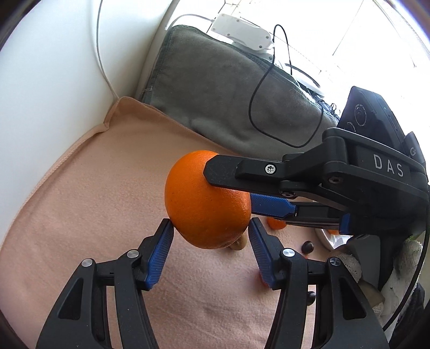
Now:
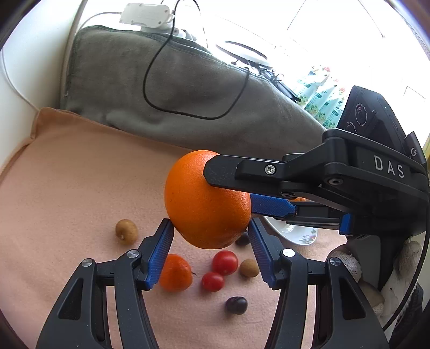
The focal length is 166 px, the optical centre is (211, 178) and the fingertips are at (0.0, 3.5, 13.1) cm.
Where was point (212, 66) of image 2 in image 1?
[301, 101]
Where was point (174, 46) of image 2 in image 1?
[275, 75]
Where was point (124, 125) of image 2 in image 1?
[212, 135]
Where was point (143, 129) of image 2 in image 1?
[231, 143]
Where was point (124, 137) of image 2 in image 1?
[210, 146]
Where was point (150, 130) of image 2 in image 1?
[238, 145]
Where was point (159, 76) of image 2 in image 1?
[258, 99]
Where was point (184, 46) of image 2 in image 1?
[284, 78]
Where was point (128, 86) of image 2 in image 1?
[224, 99]
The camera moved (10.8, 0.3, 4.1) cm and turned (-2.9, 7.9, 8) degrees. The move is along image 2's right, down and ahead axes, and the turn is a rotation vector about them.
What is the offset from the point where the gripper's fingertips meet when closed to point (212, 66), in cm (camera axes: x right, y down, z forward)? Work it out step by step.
In image 1: (301, 101)
Lens distortion: too large to triangulate
Depth by eye ≈ 21.9 cm
Right of the camera ≈ 0.2 cm
Down from the camera ≈ -17.7 cm
From the fingertips = (right, down, depth) - fingertips = (0.2, -17.7, 21.9) - (0.0, 3.5, 13.1) = (0.2, -21.2, 8.8) cm
Between the fingers? no
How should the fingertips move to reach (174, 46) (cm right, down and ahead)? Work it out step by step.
In image 1: (275, 75)
Lens distortion: too large to triangulate
Depth by eye ≈ 18.3 cm
Right of the camera ≈ -5.6 cm
Down from the camera ≈ -19.7 cm
From the fingertips = (right, down, depth) - fingertips = (-5.6, -19.7, 18.3) - (0.0, 3.5, 13.1) = (-5.6, -23.2, 5.2) cm
Between the fingers? no
